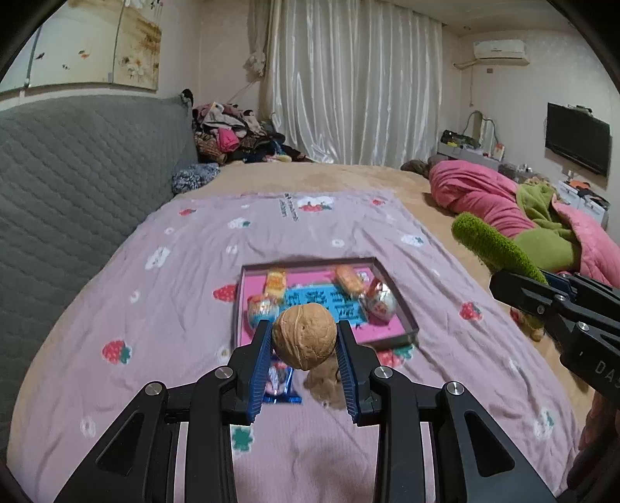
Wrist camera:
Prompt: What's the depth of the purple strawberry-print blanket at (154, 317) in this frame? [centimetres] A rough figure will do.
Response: Approx. 39 centimetres

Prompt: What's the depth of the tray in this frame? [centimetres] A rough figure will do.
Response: Approx. 51 centimetres

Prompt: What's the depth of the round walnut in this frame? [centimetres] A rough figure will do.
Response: Approx. 11 centimetres

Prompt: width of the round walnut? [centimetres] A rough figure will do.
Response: Approx. 3 centimetres

